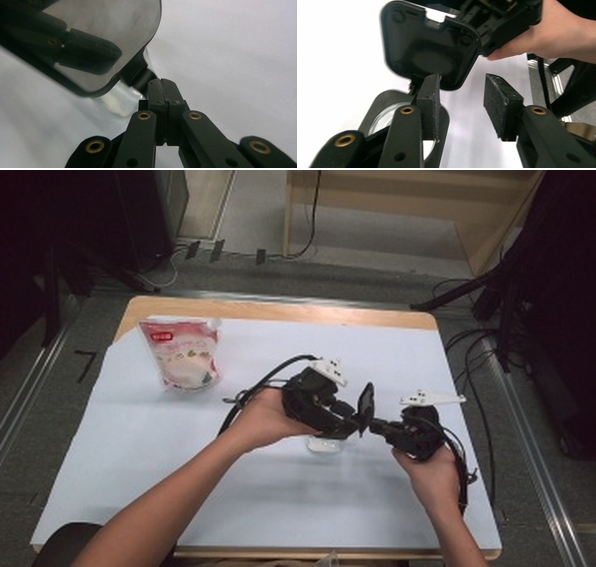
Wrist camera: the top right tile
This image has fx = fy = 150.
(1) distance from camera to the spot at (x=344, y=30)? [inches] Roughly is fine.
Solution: 11 in
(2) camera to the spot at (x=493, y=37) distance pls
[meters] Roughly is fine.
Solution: 0.15 m
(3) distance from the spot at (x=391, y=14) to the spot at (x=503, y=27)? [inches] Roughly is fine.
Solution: 4 in
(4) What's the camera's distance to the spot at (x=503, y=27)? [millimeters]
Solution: 140 mm
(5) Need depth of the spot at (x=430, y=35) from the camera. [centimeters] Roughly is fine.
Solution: 11 cm
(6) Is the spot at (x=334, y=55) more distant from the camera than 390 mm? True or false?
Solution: false
